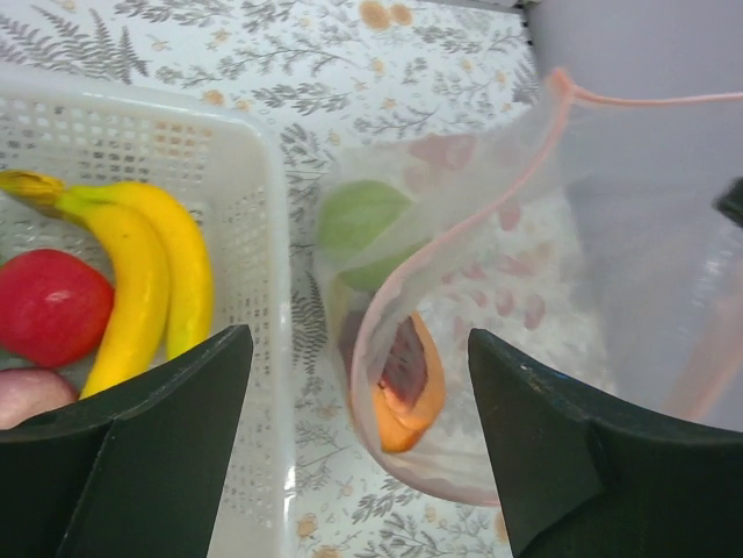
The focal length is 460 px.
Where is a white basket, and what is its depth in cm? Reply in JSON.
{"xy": [78, 130], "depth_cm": 31.8}
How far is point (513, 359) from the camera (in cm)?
11.1
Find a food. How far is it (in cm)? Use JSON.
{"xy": [55, 299], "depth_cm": 28.3}
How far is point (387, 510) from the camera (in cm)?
44.5
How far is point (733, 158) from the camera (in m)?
0.49
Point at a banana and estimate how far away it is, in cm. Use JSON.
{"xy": [192, 281], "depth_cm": 33.7}
